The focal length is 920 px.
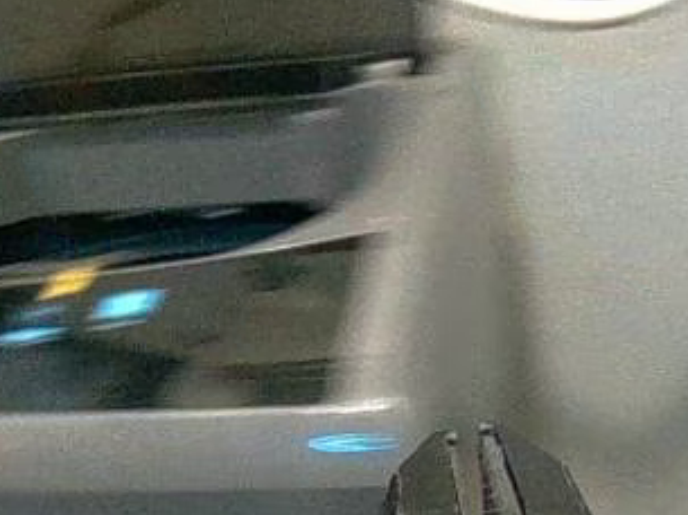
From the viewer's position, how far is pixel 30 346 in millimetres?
354

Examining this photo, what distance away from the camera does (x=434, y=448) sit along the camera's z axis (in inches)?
3.99

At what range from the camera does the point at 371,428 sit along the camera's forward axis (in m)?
0.298

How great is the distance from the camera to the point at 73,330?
0.359 metres

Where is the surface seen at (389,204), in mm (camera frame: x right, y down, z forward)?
(21, -24, 424)

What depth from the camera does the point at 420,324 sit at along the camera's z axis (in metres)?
0.363

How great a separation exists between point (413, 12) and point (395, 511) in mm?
588

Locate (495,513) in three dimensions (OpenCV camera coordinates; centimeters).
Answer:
(1.5, 2.5, 8.8)

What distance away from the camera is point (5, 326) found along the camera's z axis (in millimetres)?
371

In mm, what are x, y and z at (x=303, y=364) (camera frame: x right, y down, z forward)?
(-14, 38, 320)

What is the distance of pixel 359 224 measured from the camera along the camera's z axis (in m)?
0.407

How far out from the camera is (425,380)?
0.355m

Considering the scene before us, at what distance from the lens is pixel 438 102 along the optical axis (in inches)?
22.59
